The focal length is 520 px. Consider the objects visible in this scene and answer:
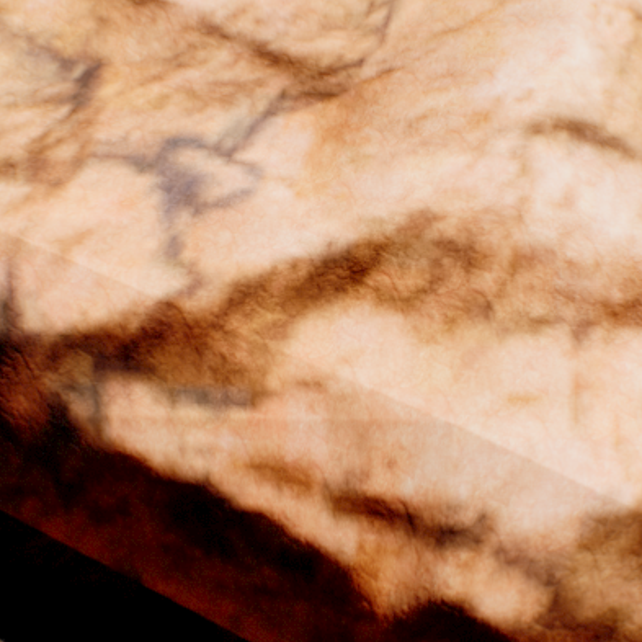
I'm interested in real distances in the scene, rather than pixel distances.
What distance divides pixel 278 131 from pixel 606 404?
6.54 ft

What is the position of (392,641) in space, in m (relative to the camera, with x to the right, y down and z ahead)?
(0.31, 1.36, 2.20)

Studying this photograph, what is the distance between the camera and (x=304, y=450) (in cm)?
206

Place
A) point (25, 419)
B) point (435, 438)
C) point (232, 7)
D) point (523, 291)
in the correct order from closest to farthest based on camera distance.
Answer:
point (435, 438)
point (523, 291)
point (25, 419)
point (232, 7)

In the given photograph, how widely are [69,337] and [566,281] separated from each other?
2.11 m

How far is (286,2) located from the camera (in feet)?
10.6

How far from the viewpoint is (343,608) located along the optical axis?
2.22m

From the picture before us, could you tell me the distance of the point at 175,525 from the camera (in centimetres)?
236

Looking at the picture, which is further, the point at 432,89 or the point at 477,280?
the point at 432,89

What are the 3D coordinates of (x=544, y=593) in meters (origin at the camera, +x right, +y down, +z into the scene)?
(0.90, 1.09, 2.04)

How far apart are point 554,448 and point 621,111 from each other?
175cm

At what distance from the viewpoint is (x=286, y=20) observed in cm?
321

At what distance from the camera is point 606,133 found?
8.02ft

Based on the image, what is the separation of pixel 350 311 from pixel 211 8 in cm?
221

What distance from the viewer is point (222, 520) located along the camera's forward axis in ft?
7.47

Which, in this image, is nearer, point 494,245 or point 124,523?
point 494,245

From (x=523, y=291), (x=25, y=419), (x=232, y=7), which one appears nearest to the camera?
(x=523, y=291)

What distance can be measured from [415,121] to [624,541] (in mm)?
2118

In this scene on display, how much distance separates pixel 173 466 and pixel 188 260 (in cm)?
88

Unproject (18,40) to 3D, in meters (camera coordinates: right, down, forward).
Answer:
(-1.60, -1.50, 2.90)

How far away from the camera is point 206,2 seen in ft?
10.3

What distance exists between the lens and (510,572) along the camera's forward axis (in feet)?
6.62

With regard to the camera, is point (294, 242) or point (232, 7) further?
point (232, 7)
